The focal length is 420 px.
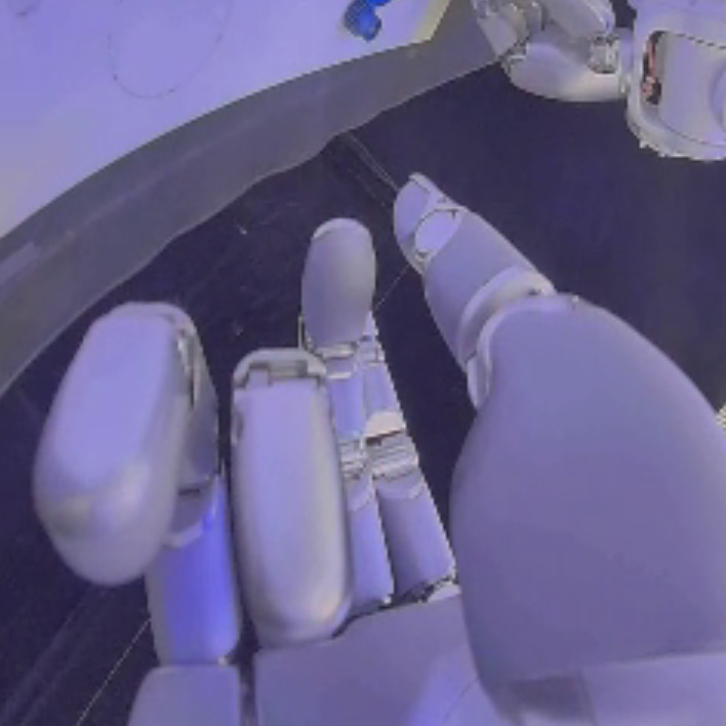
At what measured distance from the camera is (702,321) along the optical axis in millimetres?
876

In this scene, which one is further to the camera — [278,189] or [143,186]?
[278,189]

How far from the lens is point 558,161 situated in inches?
34.05

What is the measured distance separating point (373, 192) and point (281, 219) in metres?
0.215

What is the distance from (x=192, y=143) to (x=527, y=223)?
88.3 centimetres

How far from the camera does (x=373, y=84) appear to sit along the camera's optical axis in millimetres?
376

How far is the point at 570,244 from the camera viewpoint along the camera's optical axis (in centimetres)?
92.4

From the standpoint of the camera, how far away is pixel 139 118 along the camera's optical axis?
17.9cm

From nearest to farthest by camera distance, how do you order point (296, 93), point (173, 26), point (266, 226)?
1. point (173, 26)
2. point (296, 93)
3. point (266, 226)

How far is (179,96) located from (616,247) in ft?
3.343

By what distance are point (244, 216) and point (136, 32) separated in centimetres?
61.9

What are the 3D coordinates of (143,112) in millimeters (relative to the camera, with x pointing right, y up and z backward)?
(-111, 94, -178)

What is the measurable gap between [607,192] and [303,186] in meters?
0.714

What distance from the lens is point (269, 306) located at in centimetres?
73.8

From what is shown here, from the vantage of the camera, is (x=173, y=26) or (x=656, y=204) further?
(x=656, y=204)

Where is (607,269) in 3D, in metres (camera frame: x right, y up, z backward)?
(0.616, 0.196, -0.917)

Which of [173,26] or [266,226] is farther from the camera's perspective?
[266,226]

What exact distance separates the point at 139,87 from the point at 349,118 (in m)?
0.258

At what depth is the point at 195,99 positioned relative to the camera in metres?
0.202

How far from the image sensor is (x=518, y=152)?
2.908 feet

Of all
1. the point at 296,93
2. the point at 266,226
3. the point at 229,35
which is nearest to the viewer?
the point at 229,35

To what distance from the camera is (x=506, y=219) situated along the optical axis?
3.099 feet

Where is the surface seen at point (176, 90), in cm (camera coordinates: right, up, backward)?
(-9.9, 10.7, -18.7)
